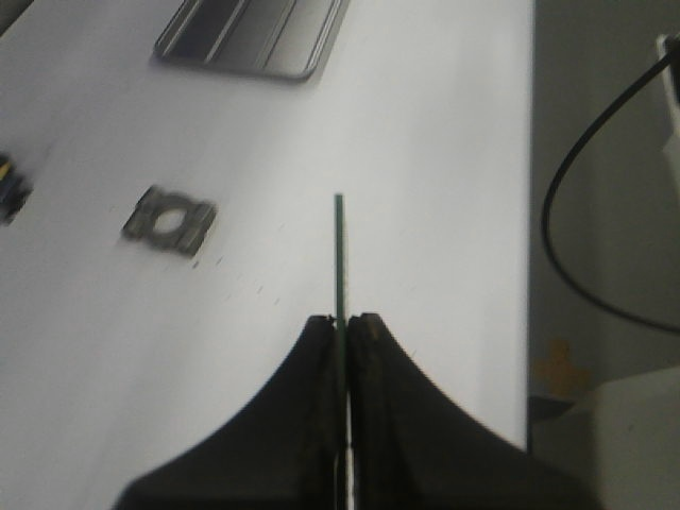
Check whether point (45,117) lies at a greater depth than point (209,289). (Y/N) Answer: Y
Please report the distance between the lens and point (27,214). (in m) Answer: 0.372
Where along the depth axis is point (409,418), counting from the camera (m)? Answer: 0.076
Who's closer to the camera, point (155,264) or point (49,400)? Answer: point (49,400)
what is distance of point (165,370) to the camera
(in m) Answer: 0.304
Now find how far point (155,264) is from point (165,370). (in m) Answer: 0.075
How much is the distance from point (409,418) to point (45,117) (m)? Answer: 0.449
